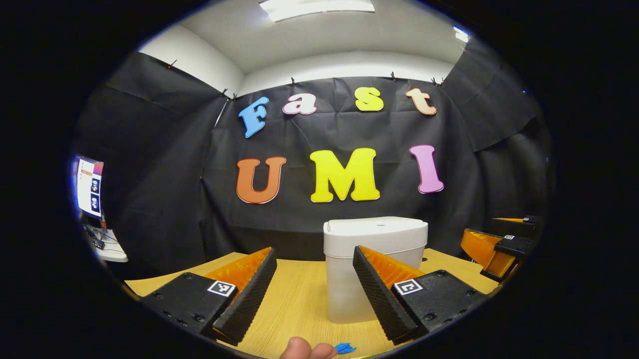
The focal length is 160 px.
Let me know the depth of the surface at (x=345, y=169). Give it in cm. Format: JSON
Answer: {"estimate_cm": 75.9}
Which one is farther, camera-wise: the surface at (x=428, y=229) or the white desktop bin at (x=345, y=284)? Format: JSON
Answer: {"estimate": "surface at (x=428, y=229)"}
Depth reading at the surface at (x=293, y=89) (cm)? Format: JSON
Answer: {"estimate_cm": 91.1}
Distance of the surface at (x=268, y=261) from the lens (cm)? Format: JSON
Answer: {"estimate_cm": 11.9}
